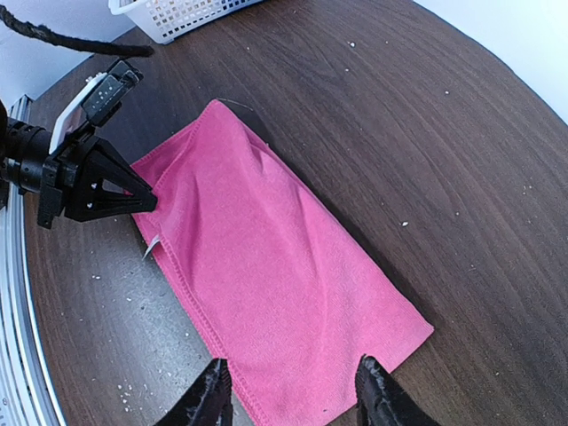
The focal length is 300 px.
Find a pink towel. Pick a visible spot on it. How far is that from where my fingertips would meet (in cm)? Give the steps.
Where the fingertips would meet: at (293, 372), depth ≈ 9.2 cm
Pink towel: at (285, 299), depth ≈ 22.5 cm
Ahead = object depth - fingertip depth = 22.5 - 9.2 = 13.3 cm
Right of the fingertips ≈ -0.4 cm
Down from the fingertips ≈ 1.3 cm
Straight-line distance = √(ahead² + right² + down²) = √(13.3² + (-0.4)² + 1.3²) = 13.4 cm
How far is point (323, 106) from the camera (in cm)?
31.2
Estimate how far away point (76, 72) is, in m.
0.444
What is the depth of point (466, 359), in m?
0.197
